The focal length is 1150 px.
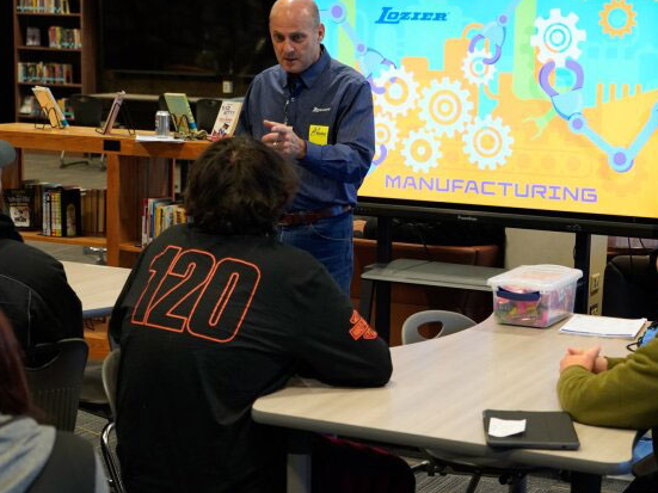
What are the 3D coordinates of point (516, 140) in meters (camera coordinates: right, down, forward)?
(0.75, -0.42, 4.56)

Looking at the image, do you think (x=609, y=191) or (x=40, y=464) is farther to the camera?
(x=609, y=191)

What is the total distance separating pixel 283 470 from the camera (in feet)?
8.44

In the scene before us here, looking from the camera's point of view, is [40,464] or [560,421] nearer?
[40,464]

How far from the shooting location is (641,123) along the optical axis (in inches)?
170

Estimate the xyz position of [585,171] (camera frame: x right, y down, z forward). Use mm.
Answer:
(998, -293, 4434)

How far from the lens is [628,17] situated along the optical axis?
4.27 metres

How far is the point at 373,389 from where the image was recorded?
2642 mm

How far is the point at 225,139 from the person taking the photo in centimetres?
269

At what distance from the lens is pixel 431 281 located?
4.56 meters

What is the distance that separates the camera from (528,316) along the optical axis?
3323mm

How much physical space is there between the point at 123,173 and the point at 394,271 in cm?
164

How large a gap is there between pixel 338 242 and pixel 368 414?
5.73 ft

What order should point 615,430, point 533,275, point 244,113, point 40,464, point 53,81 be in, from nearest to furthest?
point 40,464 < point 615,430 < point 533,275 < point 244,113 < point 53,81

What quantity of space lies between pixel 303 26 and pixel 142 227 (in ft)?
6.63

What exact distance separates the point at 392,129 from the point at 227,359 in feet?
8.23

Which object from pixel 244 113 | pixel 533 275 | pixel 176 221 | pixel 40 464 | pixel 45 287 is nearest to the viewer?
pixel 40 464

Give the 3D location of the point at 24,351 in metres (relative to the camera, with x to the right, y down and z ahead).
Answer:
(-0.77, 0.27, 2.94)

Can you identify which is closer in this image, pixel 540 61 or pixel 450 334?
pixel 450 334

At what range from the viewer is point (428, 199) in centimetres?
477

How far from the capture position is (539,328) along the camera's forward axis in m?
3.31

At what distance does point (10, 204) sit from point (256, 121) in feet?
7.32

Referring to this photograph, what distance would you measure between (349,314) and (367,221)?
126 inches
